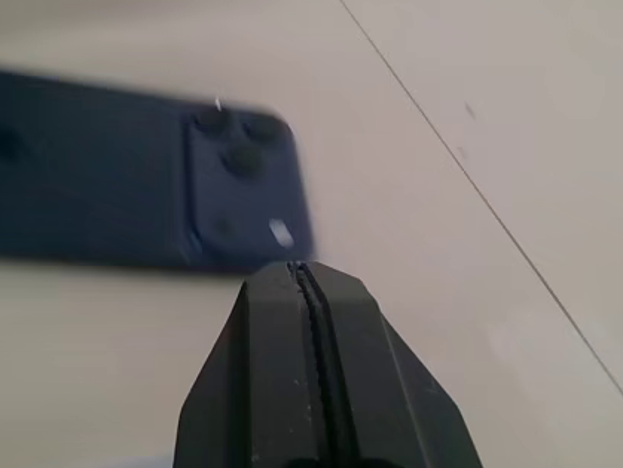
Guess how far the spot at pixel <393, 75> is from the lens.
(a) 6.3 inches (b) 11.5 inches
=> b
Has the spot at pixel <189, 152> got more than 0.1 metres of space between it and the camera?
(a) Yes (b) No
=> a
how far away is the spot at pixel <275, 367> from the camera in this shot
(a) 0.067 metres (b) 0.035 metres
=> a
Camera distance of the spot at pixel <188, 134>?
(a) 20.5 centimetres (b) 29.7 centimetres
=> a
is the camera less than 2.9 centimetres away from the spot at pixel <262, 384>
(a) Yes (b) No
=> b
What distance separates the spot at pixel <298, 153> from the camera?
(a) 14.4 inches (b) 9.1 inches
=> b
